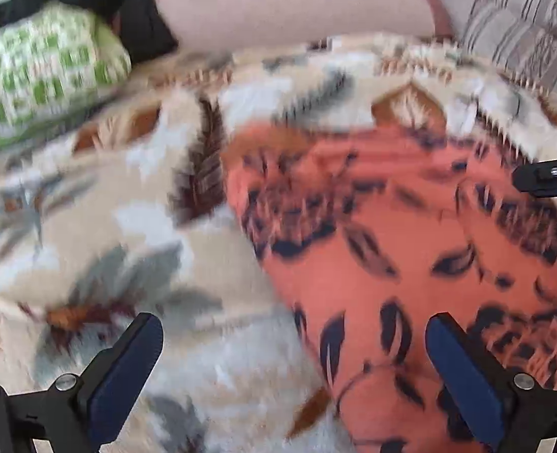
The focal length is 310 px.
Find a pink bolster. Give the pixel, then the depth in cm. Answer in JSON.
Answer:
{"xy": [294, 3], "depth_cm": 49.2}

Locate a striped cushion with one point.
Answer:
(545,29)

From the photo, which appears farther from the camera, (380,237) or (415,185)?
(415,185)

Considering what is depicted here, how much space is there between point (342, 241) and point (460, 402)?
97mm

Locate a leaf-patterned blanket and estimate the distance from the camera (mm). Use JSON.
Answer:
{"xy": [101, 231], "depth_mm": 241}

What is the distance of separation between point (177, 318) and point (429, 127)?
1.175 ft

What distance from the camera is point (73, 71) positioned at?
31.9 cm

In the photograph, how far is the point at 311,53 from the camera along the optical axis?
1.689ft

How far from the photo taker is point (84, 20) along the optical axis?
335mm

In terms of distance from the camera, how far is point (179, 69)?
46.9 centimetres

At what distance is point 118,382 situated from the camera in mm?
75

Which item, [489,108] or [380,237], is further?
[489,108]

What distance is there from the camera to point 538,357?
95 mm

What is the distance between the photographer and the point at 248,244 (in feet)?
0.754

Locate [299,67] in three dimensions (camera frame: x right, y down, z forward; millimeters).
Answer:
(32, -262, 467)

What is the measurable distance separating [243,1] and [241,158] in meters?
0.450

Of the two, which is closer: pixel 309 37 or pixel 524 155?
pixel 524 155

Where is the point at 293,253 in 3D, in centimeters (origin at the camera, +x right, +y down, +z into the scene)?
(0.7, 1.4, 15.6)

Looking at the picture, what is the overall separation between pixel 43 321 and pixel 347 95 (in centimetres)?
43.6

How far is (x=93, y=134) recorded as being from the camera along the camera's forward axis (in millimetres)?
342

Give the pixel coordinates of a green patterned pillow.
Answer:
(4, 99)
